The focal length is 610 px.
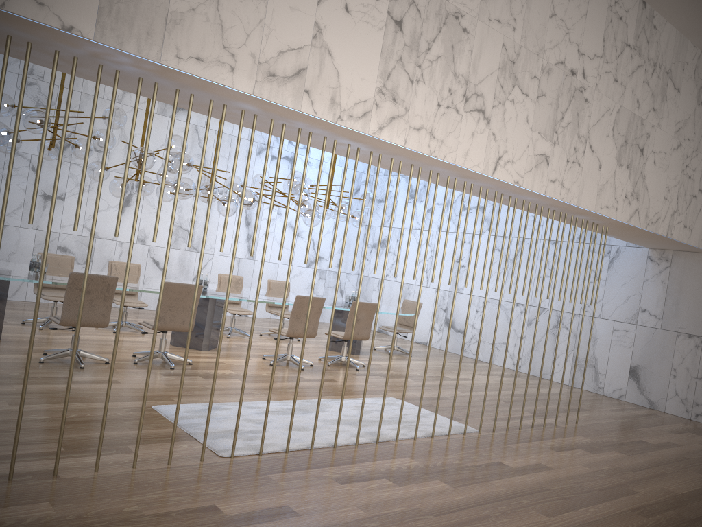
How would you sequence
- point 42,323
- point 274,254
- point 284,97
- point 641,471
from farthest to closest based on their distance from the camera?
1. point 274,254
2. point 42,323
3. point 641,471
4. point 284,97

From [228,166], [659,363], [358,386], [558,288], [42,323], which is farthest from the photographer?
[228,166]

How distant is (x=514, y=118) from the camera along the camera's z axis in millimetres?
5650

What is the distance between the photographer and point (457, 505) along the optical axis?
417cm

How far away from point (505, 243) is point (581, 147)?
5607mm

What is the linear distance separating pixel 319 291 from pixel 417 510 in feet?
34.7

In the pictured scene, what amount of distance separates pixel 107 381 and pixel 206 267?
668cm

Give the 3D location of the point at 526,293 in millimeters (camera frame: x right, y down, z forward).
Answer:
(3297, 561, 11443)

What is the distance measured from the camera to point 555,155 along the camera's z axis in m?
6.13

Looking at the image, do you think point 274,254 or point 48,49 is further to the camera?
point 274,254

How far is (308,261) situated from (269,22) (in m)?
10.4

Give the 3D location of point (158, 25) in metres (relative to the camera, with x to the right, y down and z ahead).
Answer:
(-1.11, -1.36, 3.48)

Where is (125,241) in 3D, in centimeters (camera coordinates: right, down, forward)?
(-425, -42, 1144)

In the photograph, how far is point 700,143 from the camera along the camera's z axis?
830 cm

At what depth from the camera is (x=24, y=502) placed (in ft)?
10.6

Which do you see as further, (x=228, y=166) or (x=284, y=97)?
(x=228, y=166)

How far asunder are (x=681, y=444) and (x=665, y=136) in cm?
376

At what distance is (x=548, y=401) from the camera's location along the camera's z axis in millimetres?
7013

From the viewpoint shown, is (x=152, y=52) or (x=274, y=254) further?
(x=274, y=254)

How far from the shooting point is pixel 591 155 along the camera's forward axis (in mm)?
6559

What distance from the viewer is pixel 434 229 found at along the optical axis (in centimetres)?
1340

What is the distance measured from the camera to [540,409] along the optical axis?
8.05 meters

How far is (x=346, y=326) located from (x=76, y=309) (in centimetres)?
372
